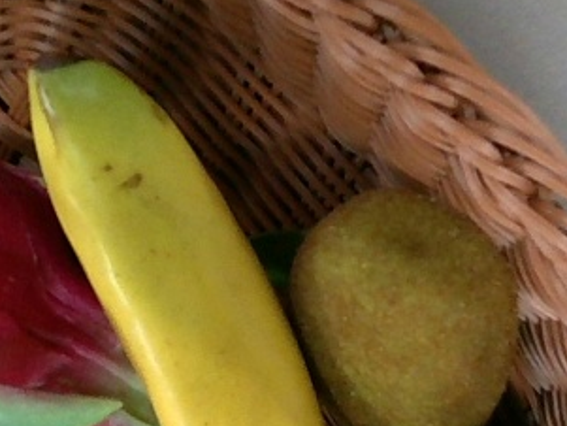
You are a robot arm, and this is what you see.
Need the closer of the spot at pixel [287, 144] and the yellow banana at [206, 391] to the camera.
A. the yellow banana at [206, 391]
B. the spot at pixel [287, 144]
A

the spot at pixel [402, 196] further from lens than the spot at pixel [23, 46]
A. No
B. Yes
A

Which one is more in the foreground, the spot at pixel [517, 385] or the spot at pixel [211, 285]?
A. the spot at pixel [211, 285]
B. the spot at pixel [517, 385]
A

Distance of the brown kiwi at [404, 313] from the lens?
A. 154 millimetres
B. 104 millimetres
A

Report the depth value at the spot at pixel [477, 189].
A. 67 millimetres
B. 102 millimetres
C. 239 millimetres
D. 156 millimetres
D

